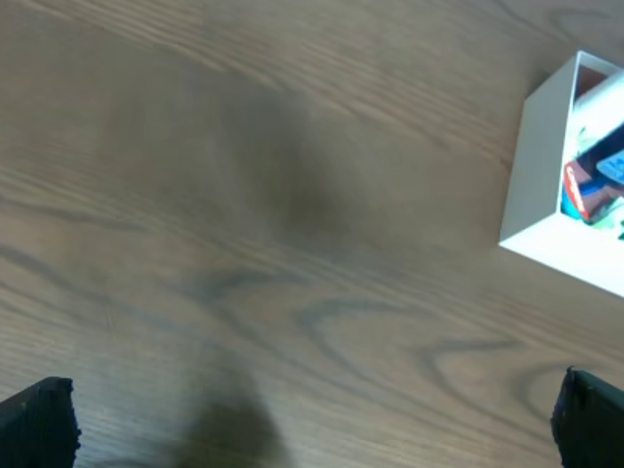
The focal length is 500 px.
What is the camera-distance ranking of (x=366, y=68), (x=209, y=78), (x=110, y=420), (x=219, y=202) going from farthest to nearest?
1. (x=366, y=68)
2. (x=209, y=78)
3. (x=219, y=202)
4. (x=110, y=420)

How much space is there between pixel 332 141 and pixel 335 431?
0.269 meters

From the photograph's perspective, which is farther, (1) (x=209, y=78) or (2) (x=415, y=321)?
(1) (x=209, y=78)

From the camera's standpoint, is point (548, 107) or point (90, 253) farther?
point (548, 107)

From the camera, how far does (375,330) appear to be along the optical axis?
1.476 ft

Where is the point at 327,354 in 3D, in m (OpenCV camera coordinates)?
(0.013, 0.103, 0.434)

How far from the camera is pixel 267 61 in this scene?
519 mm

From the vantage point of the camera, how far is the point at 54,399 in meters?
0.089

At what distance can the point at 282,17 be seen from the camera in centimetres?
54.2

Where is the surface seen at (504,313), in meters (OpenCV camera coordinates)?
(0.183, 0.076, 0.482)

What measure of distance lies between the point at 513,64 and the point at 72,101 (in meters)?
0.487

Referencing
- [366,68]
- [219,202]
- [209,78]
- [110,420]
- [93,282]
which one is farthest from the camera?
[366,68]

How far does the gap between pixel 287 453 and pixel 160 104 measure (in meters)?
0.332

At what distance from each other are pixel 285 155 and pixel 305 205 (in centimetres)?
5.4

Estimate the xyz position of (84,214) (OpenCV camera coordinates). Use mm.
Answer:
(-195, -17, 428)

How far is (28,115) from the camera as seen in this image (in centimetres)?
44.5

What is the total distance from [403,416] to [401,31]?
0.412 metres

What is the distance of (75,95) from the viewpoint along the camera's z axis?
461 mm

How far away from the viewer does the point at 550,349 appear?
0.481 m

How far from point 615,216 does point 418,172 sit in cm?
20.3

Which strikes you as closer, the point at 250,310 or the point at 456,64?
the point at 250,310

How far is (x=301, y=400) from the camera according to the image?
0.417m

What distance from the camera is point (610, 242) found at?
43.2 cm
